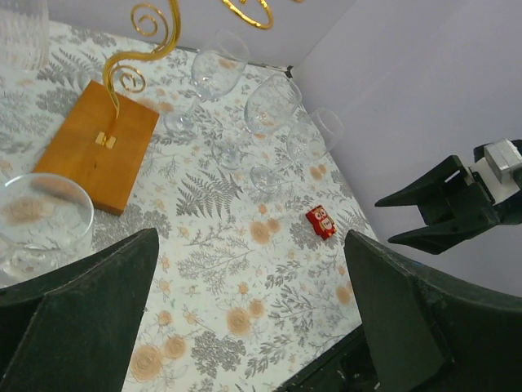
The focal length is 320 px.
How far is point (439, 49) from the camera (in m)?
0.717
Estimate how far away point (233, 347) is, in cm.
46.1
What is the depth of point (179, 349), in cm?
41.7
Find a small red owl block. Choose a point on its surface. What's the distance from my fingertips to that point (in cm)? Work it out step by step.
Where the fingertips would meet: at (251, 237), depth ≈ 14.9 cm
Small red owl block: at (323, 224), depth ≈ 69.4 cm
Ahead = object depth − fingertip depth = 69.4 − 14.9 = 54.5 cm
Right of the fingertips ≈ 15.0 cm
Down from the fingertips ≈ 3.7 cm
Total distance = √(ahead² + right² + down²) = √(54.5² + 15.0² + 3.7²) = 56.6 cm
